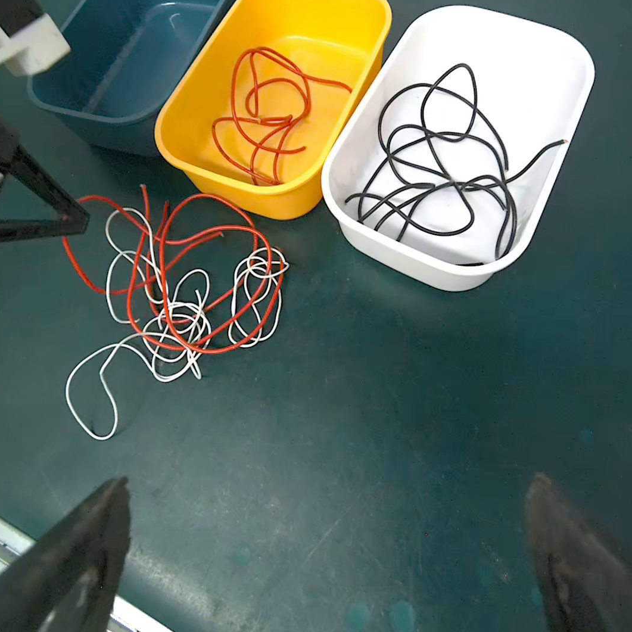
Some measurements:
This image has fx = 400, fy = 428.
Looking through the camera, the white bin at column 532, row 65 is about 15.2 inches away.
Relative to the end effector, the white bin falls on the right.
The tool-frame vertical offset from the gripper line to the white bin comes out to 3.4 inches up.
